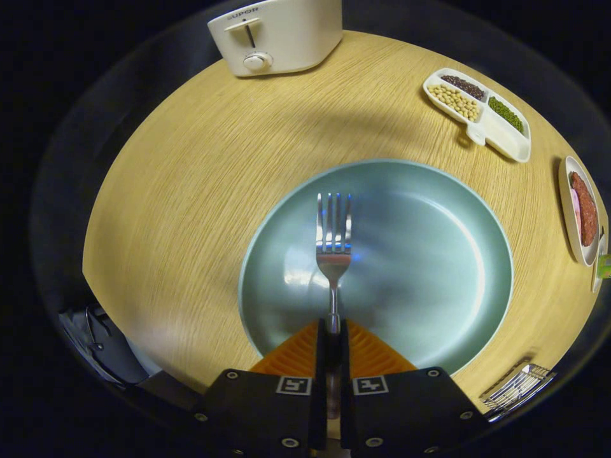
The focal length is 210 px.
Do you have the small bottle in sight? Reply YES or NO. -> NO.
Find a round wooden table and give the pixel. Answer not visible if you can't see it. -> (189, 190)
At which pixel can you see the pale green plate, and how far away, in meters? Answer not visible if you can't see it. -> (431, 254), 0.139 metres
